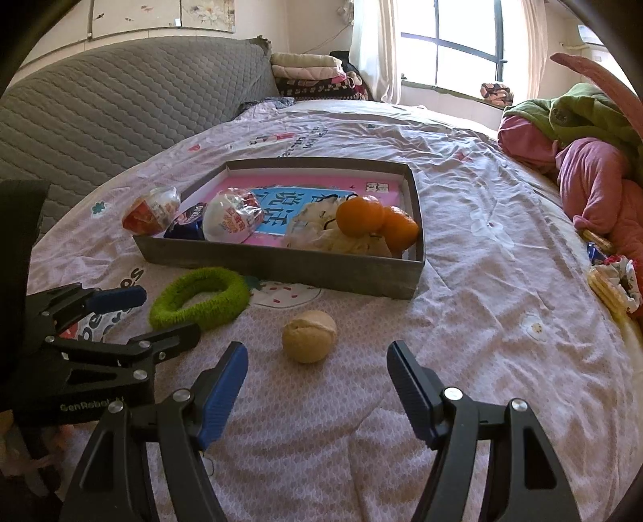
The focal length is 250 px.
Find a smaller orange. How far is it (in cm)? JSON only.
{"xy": [360, 216], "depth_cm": 17.7}
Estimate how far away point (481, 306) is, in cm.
16.9
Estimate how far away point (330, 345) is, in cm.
13.6
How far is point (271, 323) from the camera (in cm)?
17.1
